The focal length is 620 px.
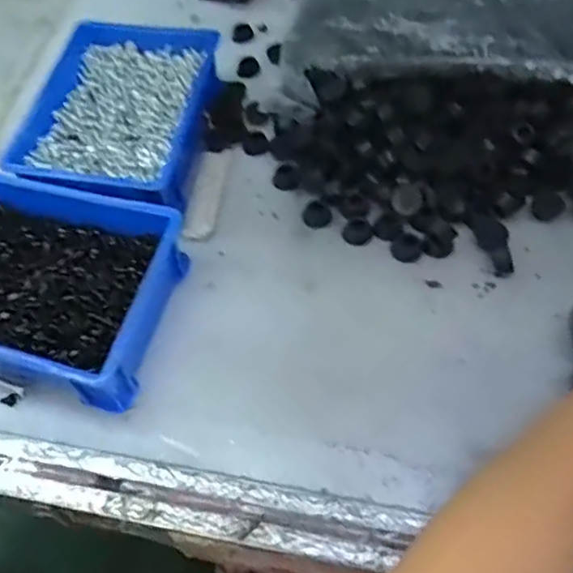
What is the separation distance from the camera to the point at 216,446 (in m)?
0.436

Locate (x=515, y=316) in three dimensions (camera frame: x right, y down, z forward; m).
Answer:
(0.173, 0.022, 0.487)

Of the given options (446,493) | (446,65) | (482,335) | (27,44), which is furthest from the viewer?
(27,44)

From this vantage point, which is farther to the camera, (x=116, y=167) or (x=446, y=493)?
(x=116, y=167)

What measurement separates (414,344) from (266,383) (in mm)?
113

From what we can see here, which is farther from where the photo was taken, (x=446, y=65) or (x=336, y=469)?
(x=446, y=65)

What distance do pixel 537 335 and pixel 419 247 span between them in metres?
0.109

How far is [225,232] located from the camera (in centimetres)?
52.1

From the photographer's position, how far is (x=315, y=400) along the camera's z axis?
17.87 inches

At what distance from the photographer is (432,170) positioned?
52.1 centimetres

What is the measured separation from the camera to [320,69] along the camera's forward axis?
54.4 cm

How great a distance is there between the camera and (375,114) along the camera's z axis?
526 millimetres

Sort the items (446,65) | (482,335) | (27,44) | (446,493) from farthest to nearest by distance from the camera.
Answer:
(27,44) → (446,65) → (482,335) → (446,493)

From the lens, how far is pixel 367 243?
515 millimetres

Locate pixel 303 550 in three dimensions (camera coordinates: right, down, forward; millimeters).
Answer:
(10, 165, 402)

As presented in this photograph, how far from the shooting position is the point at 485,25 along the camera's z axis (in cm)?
52.2

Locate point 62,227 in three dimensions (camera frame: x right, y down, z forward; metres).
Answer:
(-0.184, -0.049, 0.498)

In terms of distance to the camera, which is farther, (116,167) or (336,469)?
(116,167)

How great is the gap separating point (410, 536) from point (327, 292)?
0.181 meters

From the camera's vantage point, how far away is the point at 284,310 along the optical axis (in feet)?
1.600

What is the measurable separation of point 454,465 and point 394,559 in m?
0.073

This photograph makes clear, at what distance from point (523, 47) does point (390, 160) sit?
5.75 inches

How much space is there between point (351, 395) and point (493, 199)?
20.3 centimetres
